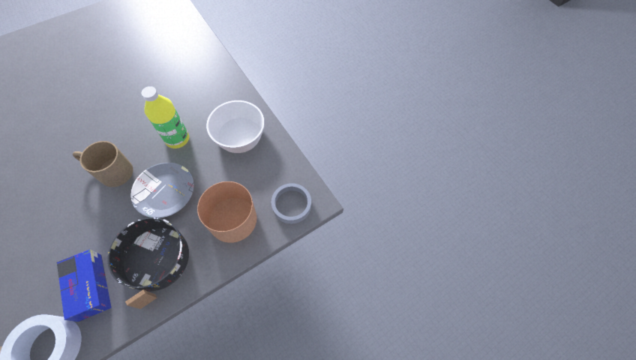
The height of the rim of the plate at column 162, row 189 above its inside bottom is 1.4 centimeters.
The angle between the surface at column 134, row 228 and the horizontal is 87 deg.
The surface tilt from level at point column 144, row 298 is 89 deg.
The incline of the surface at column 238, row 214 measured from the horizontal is 0 deg.
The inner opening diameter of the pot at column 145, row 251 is 14.0 centimeters.
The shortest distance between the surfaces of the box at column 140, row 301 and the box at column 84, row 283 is 5.4 centimeters.
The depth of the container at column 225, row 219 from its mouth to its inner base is 8.3 centimeters.
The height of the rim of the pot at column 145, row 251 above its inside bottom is 5.7 centimeters.
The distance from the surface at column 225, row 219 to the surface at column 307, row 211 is 19.0 centimeters.
